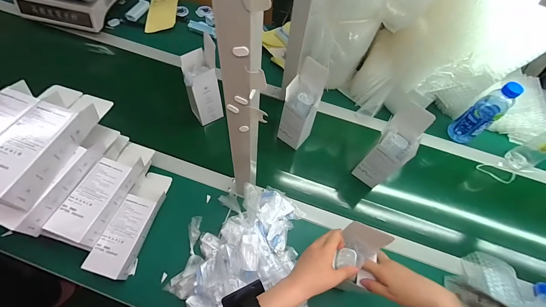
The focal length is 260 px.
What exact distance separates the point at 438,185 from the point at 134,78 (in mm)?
1288

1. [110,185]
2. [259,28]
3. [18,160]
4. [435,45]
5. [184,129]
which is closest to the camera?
[259,28]

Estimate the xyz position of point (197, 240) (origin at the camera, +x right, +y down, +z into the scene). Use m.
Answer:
(-0.172, 0.198, 0.597)

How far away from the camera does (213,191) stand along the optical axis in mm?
675

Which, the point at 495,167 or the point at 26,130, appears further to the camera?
the point at 495,167

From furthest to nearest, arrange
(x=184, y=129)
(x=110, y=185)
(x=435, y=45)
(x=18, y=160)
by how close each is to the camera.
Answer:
(x=184, y=129) → (x=435, y=45) → (x=110, y=185) → (x=18, y=160)

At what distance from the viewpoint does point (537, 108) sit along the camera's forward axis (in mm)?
730

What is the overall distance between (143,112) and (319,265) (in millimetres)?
1032

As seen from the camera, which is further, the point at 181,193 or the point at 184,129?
the point at 184,129

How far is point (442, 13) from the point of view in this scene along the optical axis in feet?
1.899

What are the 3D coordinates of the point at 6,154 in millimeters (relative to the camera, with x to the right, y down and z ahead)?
(-396, 2, 389)

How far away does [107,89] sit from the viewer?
109.6 cm

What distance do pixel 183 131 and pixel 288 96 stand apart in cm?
70.2

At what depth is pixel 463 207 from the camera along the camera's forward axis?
1.070m

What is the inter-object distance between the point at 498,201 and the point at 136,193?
1.173m

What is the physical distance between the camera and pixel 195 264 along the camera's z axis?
22.62 inches

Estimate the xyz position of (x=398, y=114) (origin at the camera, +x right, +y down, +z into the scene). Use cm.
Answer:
(28.6, -8.9, 59.7)

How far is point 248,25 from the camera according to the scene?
24.7 cm

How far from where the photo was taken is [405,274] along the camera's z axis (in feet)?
1.395

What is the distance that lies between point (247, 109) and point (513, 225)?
1.211 m

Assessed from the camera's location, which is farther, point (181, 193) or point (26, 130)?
point (181, 193)

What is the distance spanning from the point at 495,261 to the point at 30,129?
930mm

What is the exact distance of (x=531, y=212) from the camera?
90.4 cm
